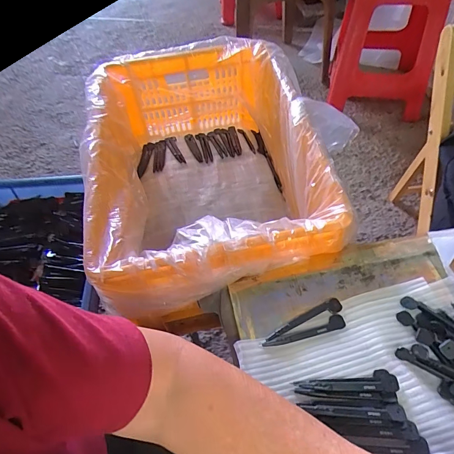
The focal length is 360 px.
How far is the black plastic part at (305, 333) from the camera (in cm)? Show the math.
Edge pixels: (262, 343), (344, 320)
Physical size ≈ 9.6 cm
Apparent size = √((344 − 262)² + (343 − 320)²) = 85 px
Depth = focal length × physical size / apparent size = 360 × 9.6 / 85 = 40.7 cm
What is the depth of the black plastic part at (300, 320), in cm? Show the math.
Edge pixels: (263, 346), (341, 303)
Physical size ≈ 10.3 cm
Apparent size = √((341 − 263)² + (346 − 303)²) = 89 px
Depth = focal length × physical size / apparent size = 360 × 10.3 / 89 = 41.7 cm
